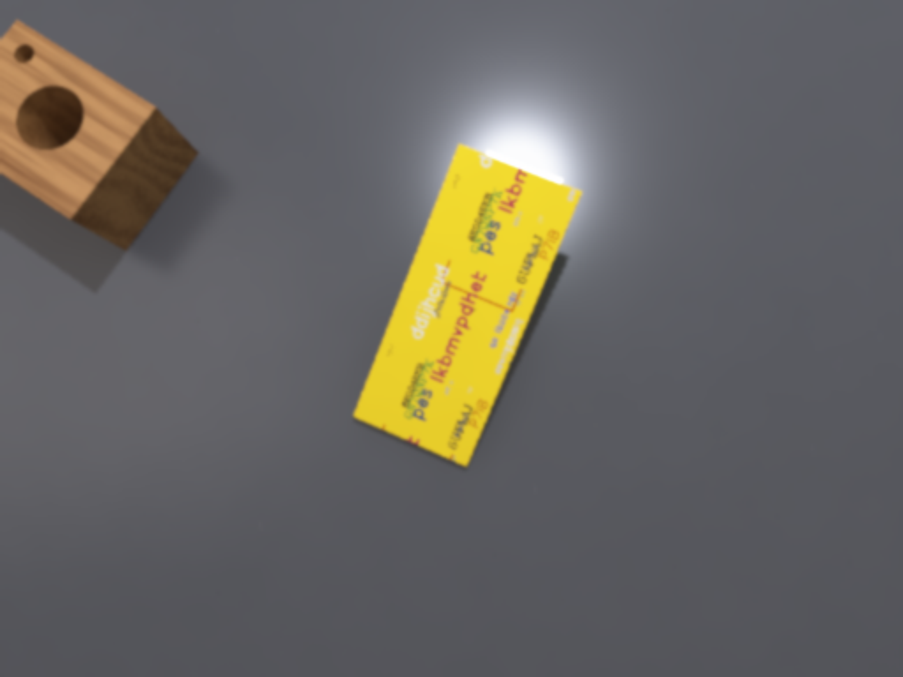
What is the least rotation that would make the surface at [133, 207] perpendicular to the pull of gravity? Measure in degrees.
approximately 90 deg
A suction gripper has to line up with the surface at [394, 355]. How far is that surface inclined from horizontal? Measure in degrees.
approximately 16 deg
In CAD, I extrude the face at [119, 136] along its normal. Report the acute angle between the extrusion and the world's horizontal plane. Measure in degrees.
approximately 88 deg
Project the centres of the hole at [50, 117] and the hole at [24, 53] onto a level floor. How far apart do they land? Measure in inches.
approximately 2 inches
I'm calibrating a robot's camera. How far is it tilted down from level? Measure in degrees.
approximately 80 deg
